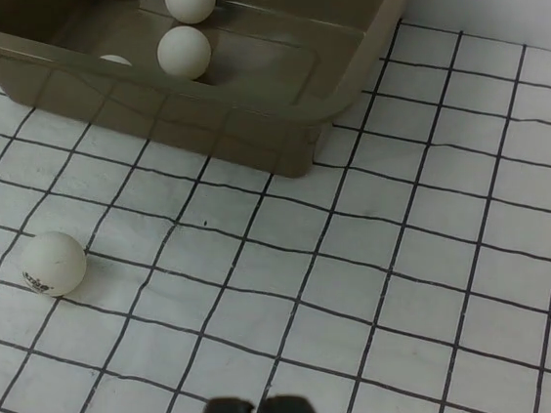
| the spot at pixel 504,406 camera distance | 19 in. |
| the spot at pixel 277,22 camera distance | 28 in. |
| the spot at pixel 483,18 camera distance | 27 in. |
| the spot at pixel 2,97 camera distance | 26 in. |
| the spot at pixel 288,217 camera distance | 23 in. |
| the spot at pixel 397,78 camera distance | 26 in. |
